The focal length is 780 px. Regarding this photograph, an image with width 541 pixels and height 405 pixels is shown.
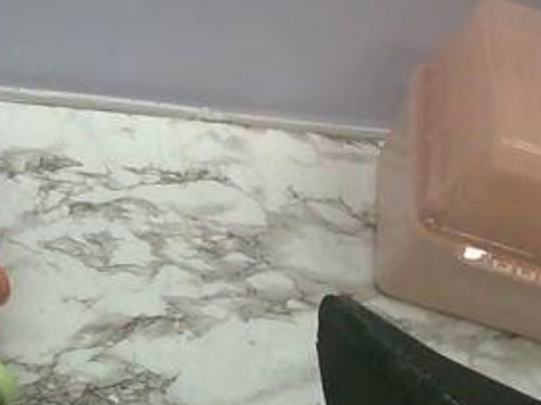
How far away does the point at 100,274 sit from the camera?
0.650 meters

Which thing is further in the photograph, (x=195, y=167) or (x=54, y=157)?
(x=195, y=167)

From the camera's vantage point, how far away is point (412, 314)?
733mm

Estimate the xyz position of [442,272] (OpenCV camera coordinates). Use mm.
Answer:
(140, 59, 680)

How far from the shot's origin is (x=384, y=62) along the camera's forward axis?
2.691 feet

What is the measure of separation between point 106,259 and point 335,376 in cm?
54.2

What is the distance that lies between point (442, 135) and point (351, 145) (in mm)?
187

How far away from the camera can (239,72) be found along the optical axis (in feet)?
2.600

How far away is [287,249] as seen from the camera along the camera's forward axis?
2.411 feet

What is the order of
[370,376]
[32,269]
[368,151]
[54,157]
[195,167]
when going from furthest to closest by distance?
[368,151], [195,167], [54,157], [32,269], [370,376]

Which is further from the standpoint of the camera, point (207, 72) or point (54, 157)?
point (207, 72)

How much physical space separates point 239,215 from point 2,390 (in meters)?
0.319

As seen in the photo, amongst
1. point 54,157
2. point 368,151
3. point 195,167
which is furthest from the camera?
point 368,151

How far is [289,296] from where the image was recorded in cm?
70.3

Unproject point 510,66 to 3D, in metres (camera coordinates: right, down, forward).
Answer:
(0.183, -0.106, 0.648)

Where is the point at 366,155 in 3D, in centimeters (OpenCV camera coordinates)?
(9.8, -4.9, 84.9)

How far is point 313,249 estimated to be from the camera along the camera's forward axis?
2.445 feet

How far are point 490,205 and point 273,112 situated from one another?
291 mm

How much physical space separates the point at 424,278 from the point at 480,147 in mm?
140

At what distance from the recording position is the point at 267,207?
2.488 feet

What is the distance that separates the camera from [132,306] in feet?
2.109

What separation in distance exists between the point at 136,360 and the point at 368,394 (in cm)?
51.7
